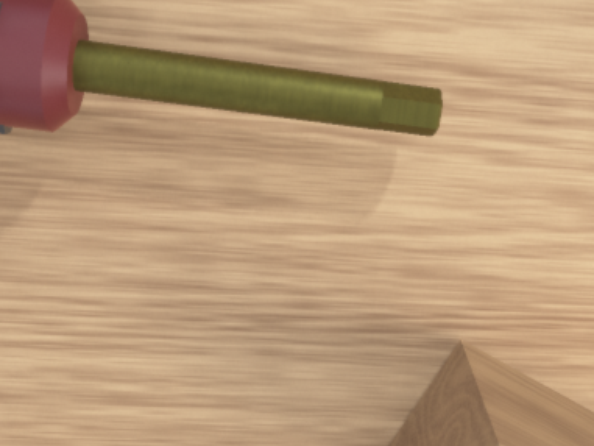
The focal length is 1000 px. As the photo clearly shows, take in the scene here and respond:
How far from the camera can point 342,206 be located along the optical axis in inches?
7.20

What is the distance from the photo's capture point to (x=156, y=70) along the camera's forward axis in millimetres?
161

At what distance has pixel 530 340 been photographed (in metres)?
0.190

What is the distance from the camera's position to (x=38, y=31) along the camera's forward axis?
15.4cm

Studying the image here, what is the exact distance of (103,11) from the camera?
0.569 feet

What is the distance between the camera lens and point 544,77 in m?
0.176

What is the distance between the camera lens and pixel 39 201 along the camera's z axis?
0.183m

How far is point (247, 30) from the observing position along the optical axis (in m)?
0.174

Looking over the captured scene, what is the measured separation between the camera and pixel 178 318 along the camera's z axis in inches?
7.46
